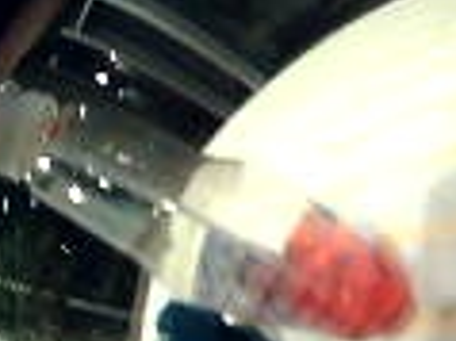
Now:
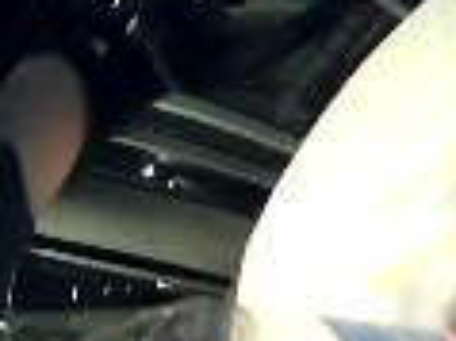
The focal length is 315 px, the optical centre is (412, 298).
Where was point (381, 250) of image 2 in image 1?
[315, 172]
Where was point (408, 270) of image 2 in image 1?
[331, 186]
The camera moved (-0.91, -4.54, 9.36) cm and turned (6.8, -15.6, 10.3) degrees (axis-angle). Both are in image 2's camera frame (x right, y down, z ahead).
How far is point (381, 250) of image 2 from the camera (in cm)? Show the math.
Match in image 1: (315, 172)
Lens distortion: too large to triangulate
Estimated depth ~ 24.8 cm
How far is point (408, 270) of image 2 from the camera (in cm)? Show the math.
Match in image 1: (331, 186)
Lens distortion: too large to triangulate
Estimated depth ~ 21.7 cm
